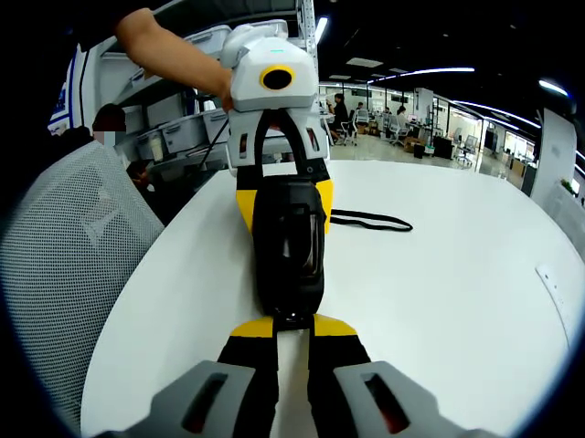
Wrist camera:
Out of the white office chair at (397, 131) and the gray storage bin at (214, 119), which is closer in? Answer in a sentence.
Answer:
That's the gray storage bin.
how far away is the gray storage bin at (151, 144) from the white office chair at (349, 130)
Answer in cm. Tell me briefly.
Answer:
Close to 424.3 cm.
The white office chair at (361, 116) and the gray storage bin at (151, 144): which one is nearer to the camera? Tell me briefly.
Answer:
The gray storage bin, I think.
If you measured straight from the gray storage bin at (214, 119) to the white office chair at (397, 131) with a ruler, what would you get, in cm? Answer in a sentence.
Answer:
They're about 482.8 cm apart.
